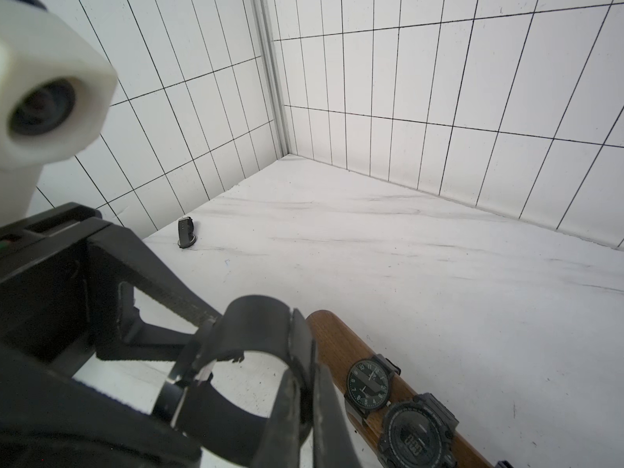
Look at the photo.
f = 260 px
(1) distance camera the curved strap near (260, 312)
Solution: The depth of the curved strap near (260, 312) is 3.8 inches.
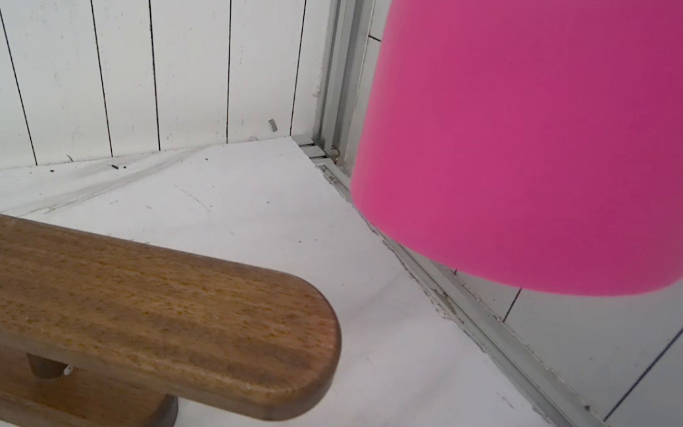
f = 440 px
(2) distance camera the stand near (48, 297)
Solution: The depth of the stand near (48, 297) is 5.6 inches.
